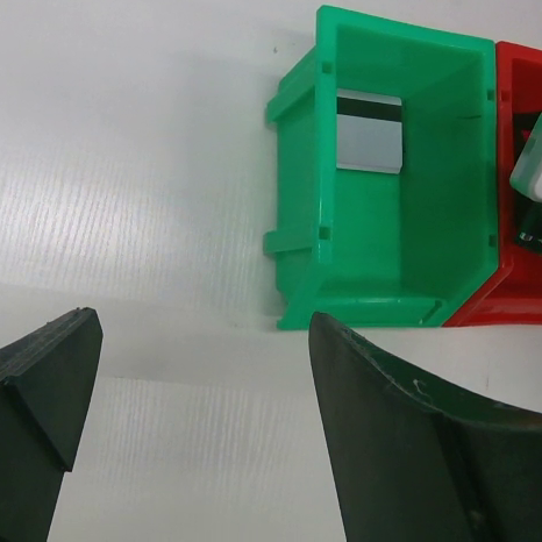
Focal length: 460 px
With respect to the gripper tips, the lateral displacement of the red bin near (535,289) is 25.0 centimeters right.
